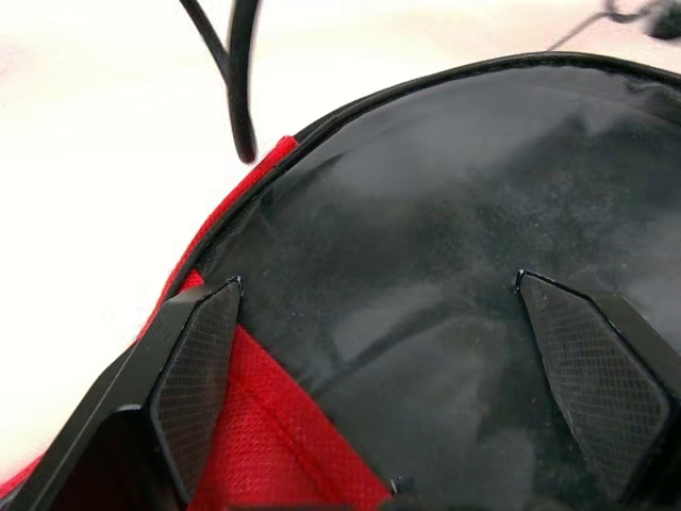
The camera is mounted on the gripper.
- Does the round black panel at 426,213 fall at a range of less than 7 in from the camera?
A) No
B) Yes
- B
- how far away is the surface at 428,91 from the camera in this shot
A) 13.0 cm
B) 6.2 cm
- A
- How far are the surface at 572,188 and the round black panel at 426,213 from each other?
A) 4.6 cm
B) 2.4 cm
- A
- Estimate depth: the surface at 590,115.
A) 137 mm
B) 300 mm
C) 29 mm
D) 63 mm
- A
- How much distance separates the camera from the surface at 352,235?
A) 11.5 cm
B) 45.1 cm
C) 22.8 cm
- A
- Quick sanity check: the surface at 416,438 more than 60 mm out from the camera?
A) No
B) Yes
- B
